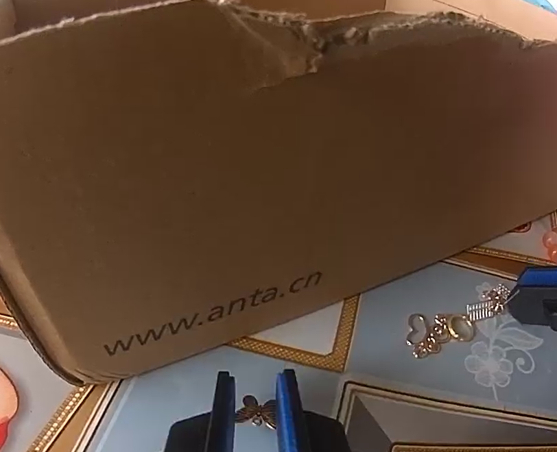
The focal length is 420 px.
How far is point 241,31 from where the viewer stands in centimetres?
7.5

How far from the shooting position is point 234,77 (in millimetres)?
81

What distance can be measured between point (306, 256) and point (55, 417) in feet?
0.333

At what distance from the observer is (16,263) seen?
83mm

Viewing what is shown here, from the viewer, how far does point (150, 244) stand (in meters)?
0.099

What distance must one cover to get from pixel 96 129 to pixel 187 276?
0.053 m

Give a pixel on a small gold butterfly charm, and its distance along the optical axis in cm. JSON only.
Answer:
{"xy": [257, 411], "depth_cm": 12.8}

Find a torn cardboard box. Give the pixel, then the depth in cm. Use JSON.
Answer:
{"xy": [263, 153], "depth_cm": 9.8}

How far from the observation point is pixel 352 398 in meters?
0.134

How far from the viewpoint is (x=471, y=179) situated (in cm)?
15.1

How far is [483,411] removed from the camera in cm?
13.0

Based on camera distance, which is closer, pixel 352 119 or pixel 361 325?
pixel 352 119

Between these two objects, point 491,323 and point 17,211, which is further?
point 491,323

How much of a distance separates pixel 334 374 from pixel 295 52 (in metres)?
0.106

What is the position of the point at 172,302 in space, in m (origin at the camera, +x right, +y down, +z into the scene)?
(-0.030, 0.022, 0.117)

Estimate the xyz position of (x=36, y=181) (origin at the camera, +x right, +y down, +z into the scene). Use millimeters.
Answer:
(-47, -10, 73)

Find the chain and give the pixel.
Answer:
[444,331]

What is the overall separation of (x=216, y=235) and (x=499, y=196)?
0.134 meters

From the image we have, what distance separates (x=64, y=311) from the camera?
0.098 metres

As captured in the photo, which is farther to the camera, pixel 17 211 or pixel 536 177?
pixel 536 177
